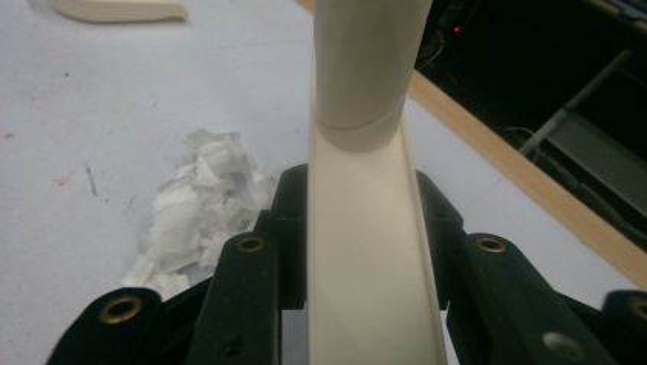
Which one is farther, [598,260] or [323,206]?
[598,260]

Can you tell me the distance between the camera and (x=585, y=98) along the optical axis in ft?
4.055

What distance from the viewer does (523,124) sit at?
1.453 meters

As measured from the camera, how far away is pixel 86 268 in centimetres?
15.0

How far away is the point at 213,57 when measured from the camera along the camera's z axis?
0.287 metres

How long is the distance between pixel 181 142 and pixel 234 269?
0.172 metres

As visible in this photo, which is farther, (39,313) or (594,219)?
(594,219)

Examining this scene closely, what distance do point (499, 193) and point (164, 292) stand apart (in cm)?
26.2

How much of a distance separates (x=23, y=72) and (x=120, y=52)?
0.205 feet

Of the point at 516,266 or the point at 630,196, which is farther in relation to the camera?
the point at 630,196

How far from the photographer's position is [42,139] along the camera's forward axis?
0.186 m

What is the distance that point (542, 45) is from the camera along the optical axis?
134.6 cm

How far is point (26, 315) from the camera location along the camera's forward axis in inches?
5.20

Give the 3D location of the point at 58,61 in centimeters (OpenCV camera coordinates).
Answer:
(-18.4, -8.4, 22.9)

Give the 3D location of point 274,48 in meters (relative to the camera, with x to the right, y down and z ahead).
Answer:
(-0.049, -0.134, 0.329)

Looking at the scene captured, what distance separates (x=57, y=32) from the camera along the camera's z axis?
248mm

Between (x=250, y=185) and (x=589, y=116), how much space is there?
59.05 inches

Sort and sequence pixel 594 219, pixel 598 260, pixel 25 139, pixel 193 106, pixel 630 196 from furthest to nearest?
pixel 630 196 → pixel 594 219 → pixel 598 260 → pixel 193 106 → pixel 25 139

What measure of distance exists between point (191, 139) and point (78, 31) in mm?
143

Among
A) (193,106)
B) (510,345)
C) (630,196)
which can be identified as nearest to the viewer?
(510,345)

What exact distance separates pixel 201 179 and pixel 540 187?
0.330 m

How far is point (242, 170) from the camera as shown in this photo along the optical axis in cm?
20.6

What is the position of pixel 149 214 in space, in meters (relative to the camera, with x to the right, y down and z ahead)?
(-0.092, 0.017, 0.175)
